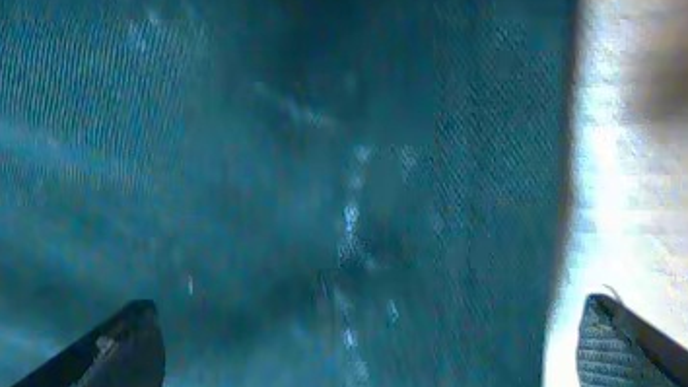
Prompt: Work out how far the gripper fingertips are from the fabric at (222,123).
Response: 2.4 in.

